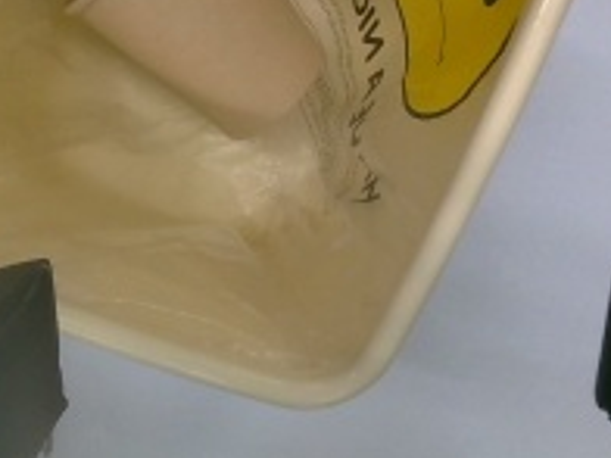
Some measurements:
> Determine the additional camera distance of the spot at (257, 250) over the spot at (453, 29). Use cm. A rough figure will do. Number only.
8
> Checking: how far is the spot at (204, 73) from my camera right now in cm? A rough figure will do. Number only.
26
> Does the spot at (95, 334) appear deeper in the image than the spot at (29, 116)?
no
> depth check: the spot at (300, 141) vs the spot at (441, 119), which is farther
spot at (300, 141)
